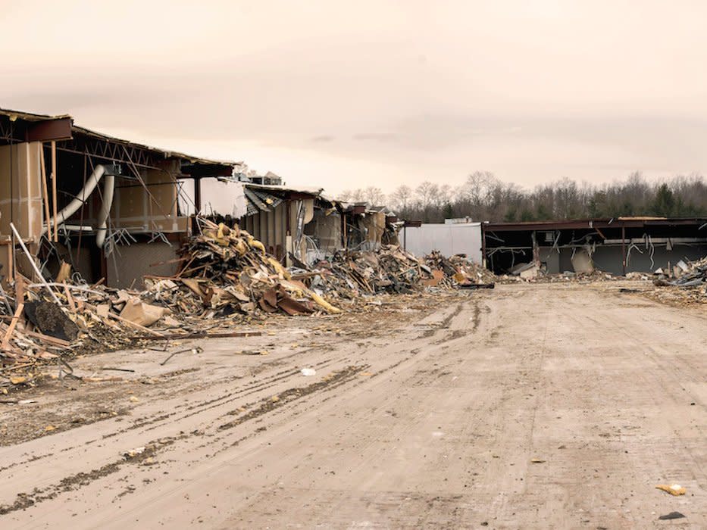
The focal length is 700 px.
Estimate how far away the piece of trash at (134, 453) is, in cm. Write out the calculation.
Edge pixels: (123, 456), (145, 449)
Real size ~ 20.2 cm
Size in the image = sqrt((145 - 123)**2 + (456 - 449)**2) = 23 px
Depth = focal length * real size / size in the image = 700 * 20.2 / 23 = 614.8 cm
